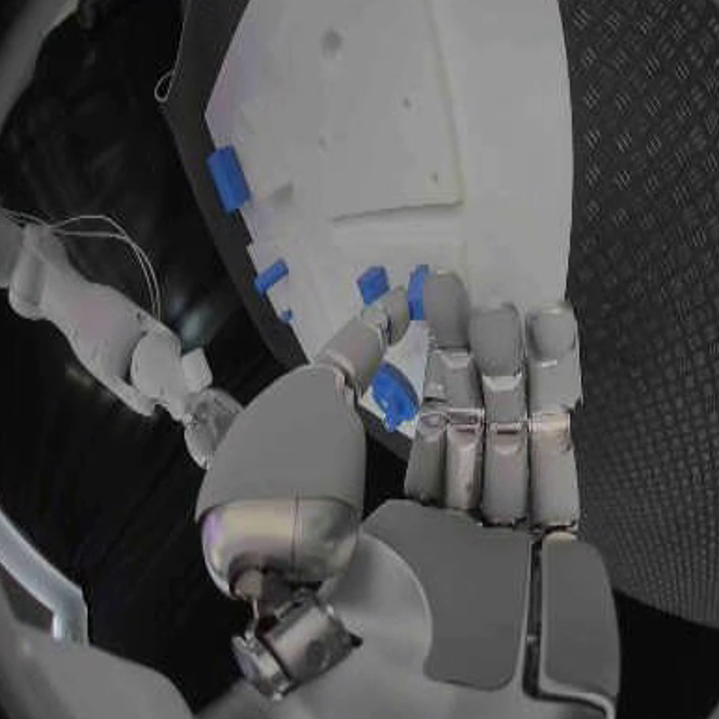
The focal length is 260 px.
* **farther from viewpoint pixel [425, 257] vs pixel [352, 271]:** Pixel [352, 271]
* **pixel [548, 105] observed depth:** 58 millimetres
* **depth to pixel [403, 116]:** 96 millimetres
